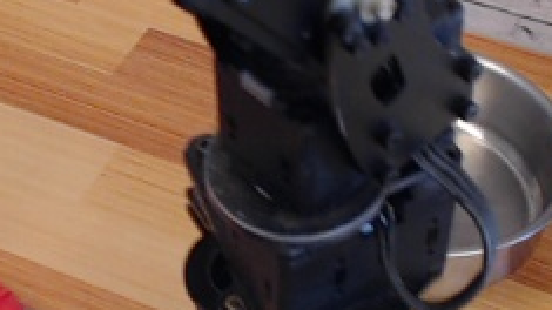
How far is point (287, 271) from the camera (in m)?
0.311
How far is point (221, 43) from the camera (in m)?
0.285
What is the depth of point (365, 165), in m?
0.280
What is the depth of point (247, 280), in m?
0.336
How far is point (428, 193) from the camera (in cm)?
31.4
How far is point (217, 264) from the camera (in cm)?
36.5
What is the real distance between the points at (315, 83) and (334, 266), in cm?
5.7
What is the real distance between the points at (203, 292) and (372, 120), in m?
0.111
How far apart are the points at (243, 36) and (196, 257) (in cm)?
9.6
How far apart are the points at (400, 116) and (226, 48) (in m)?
0.037
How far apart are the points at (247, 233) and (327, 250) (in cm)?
2.2
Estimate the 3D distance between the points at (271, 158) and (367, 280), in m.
0.054
